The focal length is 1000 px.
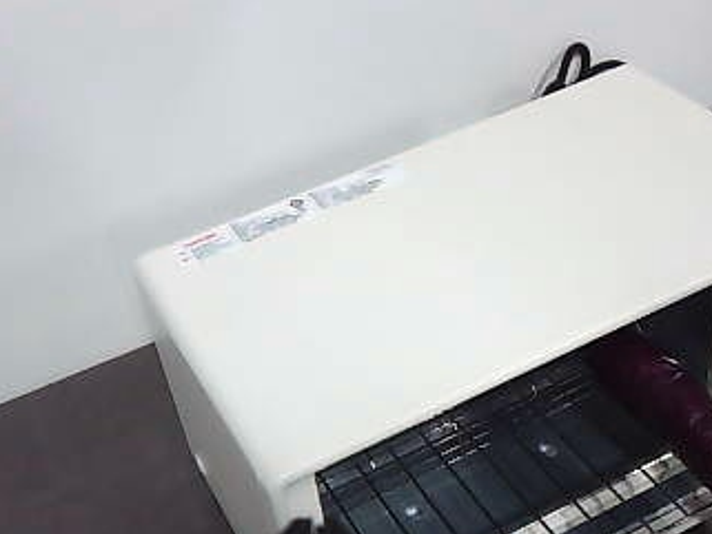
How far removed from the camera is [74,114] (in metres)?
0.727

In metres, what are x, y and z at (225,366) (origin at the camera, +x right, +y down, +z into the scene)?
(-0.067, 0.051, 0.513)

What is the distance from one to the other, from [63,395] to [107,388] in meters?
0.038

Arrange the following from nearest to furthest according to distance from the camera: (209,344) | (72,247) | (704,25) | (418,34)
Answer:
(209,344) → (72,247) → (418,34) → (704,25)

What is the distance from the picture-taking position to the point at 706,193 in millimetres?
579

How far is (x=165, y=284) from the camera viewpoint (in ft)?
1.888

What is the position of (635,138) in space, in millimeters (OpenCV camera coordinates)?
(170, -78, 633)

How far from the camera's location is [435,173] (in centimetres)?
63.2

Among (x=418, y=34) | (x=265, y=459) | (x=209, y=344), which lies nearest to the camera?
(x=265, y=459)

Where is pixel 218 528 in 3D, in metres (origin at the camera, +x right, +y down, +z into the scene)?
(-0.096, 0.183, 0.687)

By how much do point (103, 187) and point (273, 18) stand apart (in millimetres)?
180

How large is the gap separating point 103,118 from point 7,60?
0.080m

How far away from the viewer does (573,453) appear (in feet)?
2.158

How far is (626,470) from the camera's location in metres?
0.640

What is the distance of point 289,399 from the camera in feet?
1.601

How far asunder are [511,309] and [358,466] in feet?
0.661

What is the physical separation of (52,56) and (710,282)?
17.85 inches

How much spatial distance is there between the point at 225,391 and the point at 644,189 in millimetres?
270

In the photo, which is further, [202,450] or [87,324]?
[87,324]

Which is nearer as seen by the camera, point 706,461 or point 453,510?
point 706,461

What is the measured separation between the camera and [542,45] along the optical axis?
2.949ft

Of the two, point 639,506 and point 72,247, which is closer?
point 639,506

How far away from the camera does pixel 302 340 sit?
522 millimetres
